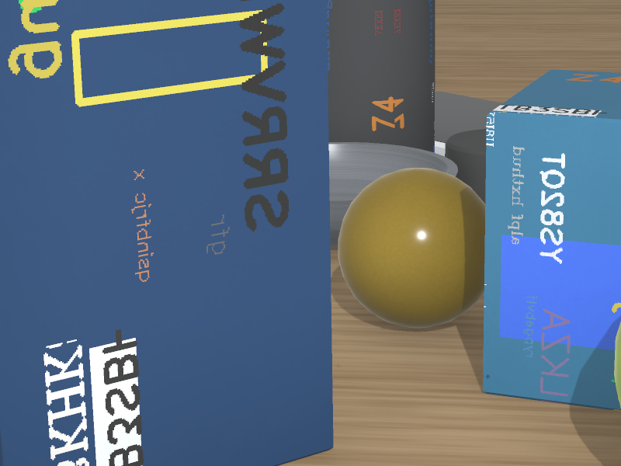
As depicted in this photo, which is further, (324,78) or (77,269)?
(324,78)

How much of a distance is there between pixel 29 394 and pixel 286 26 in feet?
0.29

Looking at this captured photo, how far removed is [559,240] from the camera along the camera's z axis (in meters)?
0.35

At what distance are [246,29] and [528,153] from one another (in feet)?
0.26

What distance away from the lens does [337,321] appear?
417 millimetres

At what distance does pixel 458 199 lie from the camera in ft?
1.29

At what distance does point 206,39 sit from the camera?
294mm

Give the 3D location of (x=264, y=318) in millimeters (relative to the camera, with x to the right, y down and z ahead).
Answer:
(-10, 18, 316)

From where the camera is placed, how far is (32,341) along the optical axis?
0.939 ft

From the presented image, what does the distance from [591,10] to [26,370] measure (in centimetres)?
76.6

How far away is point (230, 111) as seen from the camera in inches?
11.82

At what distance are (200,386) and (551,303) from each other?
89 millimetres

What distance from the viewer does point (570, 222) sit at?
1.131 ft

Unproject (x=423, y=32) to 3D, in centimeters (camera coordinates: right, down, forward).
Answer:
(4.0, -7.1, 53.9)

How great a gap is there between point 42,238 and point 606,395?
14.2 centimetres

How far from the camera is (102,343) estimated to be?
295 millimetres

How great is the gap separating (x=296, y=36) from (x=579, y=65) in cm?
51.5

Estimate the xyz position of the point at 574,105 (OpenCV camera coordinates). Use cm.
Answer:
(6.1, -2.9, 35.1)

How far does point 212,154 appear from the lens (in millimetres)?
300

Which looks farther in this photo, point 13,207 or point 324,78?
point 324,78
